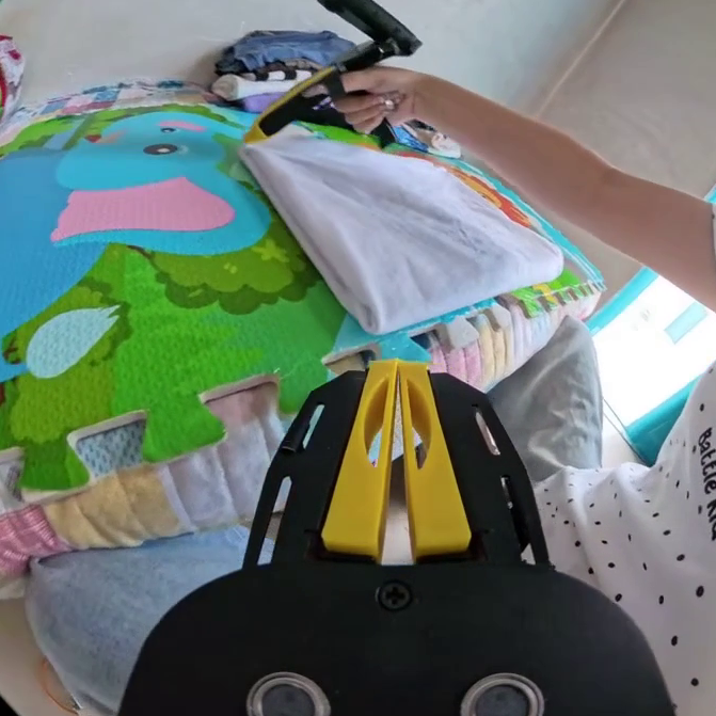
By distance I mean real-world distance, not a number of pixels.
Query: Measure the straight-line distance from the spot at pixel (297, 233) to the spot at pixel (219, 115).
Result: 45.9 centimeters.
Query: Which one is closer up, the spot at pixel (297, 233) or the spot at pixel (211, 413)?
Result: The spot at pixel (211, 413).
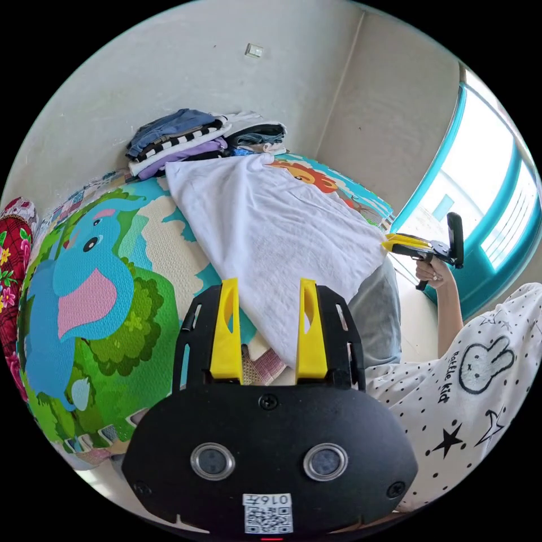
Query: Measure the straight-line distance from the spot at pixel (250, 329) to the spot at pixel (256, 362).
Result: 5.2 centimeters.
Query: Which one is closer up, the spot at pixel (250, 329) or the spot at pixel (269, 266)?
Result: The spot at pixel (250, 329).
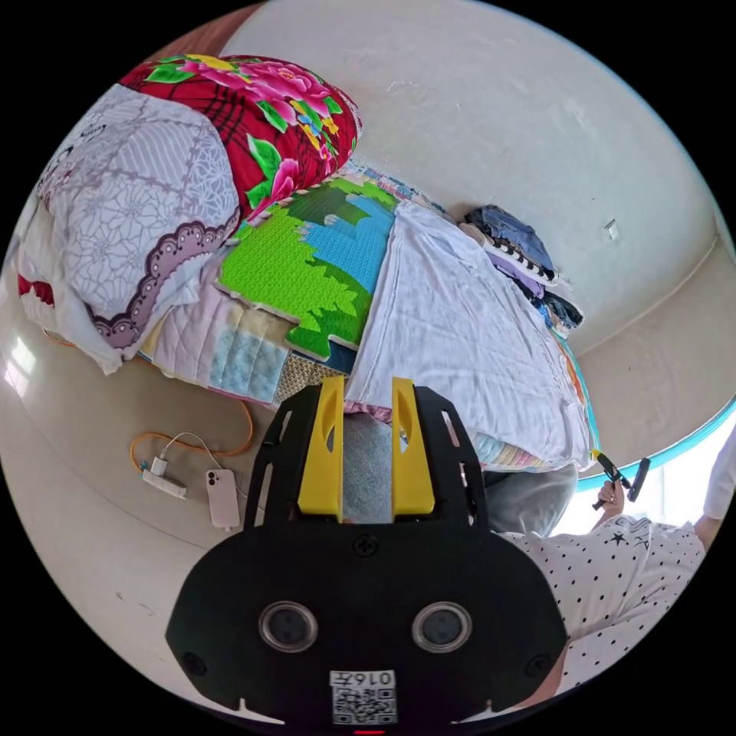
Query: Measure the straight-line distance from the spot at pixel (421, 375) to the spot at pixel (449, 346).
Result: 9.4 centimeters.
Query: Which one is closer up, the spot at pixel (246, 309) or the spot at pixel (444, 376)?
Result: The spot at pixel (246, 309).
